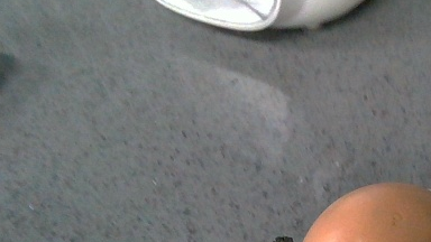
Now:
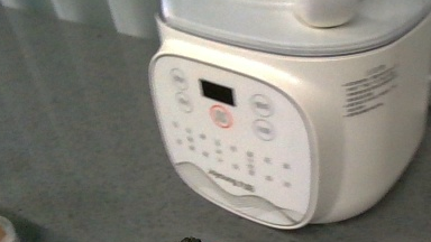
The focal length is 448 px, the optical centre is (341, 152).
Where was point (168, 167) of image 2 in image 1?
out of view
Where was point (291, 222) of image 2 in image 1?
[260, 18]
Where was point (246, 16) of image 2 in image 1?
out of view
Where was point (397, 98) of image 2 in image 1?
out of view
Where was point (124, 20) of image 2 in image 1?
out of view
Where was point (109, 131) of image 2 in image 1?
out of view
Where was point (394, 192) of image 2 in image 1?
out of view
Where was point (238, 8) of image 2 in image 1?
out of view
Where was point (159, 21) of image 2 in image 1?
out of view
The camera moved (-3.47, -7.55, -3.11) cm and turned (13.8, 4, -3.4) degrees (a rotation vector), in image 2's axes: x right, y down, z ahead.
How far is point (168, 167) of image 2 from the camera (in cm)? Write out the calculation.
Same point in image 1: out of view, so can't triangulate
Depth ≈ 45.9 cm
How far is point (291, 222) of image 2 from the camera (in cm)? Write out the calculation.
Same point in image 1: (260, 18)
Lens distortion: small
Without the rotation = (260, 18) rotated by (-13.8, -4, 3.4) degrees = (236, 123)
Disparity in y = 123 − 222 = -99 px
Pixels from centre = 123 − 152 = -29 px
Depth = (focal length × move down − pixels from centre × move ahead) / disparity = (448 × (-7.55) − (-29) × (-3.11)) / (-99) = (-3382.4 − 90.19) / (-99) = -3472.59 / (-99) = 35.1 cm
